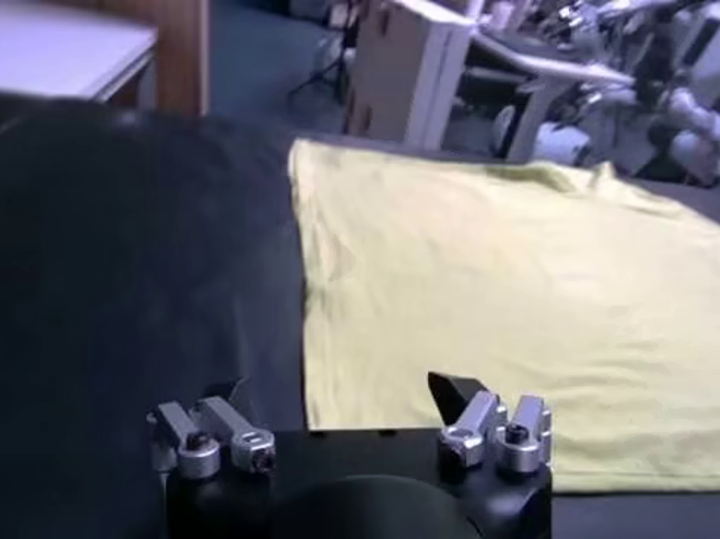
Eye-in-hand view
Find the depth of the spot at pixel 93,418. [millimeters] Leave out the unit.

262

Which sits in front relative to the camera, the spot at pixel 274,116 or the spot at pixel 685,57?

spot at pixel 685,57

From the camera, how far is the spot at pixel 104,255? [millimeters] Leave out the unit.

377

